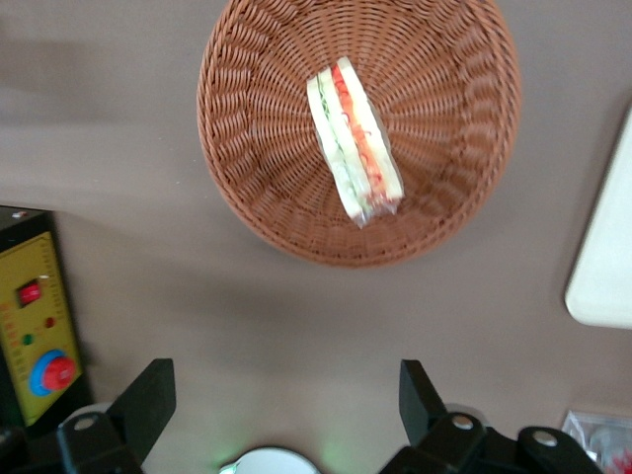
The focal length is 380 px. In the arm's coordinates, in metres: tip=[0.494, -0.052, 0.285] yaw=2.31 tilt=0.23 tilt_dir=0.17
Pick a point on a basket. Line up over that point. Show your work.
Basket: pixel (267, 148)
Where the gripper would land: (337, 200)
Gap right in the image ≈ -0.075 m
Gap up in the image ≈ 0.056 m
Image right, in the arm's axes = (cos(yaw), sin(yaw)) = (cos(2.31), sin(2.31)) = (-0.674, 0.739)
Image up, in the arm's axes = (-sin(yaw), cos(yaw)) = (-0.739, -0.674)
Move = gap right · image right + gap up · image up = -0.075 · (-0.674, 0.739) + 0.056 · (-0.739, -0.674) = (0.009, -0.093) m
Target = tip + move = (0.494, -0.052) + (0.009, -0.093) = (0.503, -0.145) m
Distance to move = √(0.009² + (-0.093)²) = 0.093 m
Lined up already (within 0.02 m)? 0.093 ≥ 0.02, so no
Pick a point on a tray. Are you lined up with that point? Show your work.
Tray: pixel (604, 267)
Where the gripper would land: (337, 200)
Gap right in the image ≈ 0.301 m
Gap up in the image ≈ -0.074 m
Image right, in the arm's axes = (cos(yaw), sin(yaw)) = (cos(2.31), sin(2.31)) = (-0.674, 0.739)
Image up, in the arm's axes = (-sin(yaw), cos(yaw)) = (-0.739, -0.674)
Move = gap right · image right + gap up · image up = 0.301 · (-0.674, 0.739) + (-0.074) · (-0.739, -0.674) = (-0.148, 0.272) m
Target = tip + move = (0.494, -0.052) + (-0.148, 0.272) = (0.346, 0.220) m
Distance to move = √((-0.148)² + 0.272²) = 0.310 m
Lined up (within 0.02 m)? 0.310 ≥ 0.02, so no
